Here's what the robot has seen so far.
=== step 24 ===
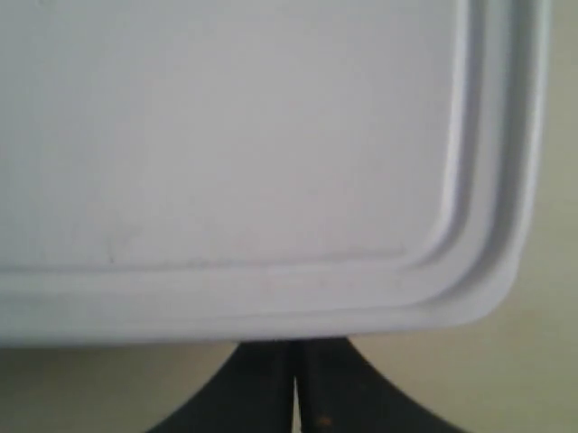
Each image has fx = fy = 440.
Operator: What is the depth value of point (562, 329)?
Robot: The depth at point (562, 329) is 16.3 centimeters.
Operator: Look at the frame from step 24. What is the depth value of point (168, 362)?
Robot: Along the camera's viewing axis, point (168, 362) is 16.9 centimeters out.
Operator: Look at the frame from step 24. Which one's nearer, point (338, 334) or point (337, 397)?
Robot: Comparing how far point (338, 334) and point (337, 397) are from the camera, the nearer is point (337, 397).
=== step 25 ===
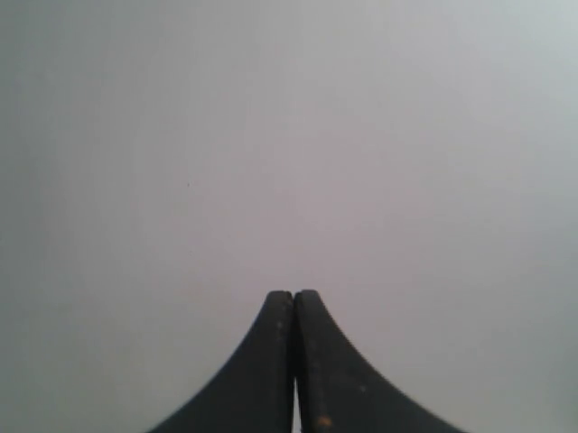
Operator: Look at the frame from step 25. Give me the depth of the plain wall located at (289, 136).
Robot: The range from the camera to the plain wall located at (289, 136) is 69.6 centimeters.
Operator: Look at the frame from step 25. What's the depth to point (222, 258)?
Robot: The camera's distance to point (222, 258) comes out to 70.5 centimeters.
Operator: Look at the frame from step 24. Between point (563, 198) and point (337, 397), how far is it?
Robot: Straight-line distance, point (337, 397) to point (563, 198): 13.0 centimeters.
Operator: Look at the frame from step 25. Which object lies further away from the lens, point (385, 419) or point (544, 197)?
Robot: Of point (385, 419) and point (544, 197), the more remote from the camera is point (544, 197).
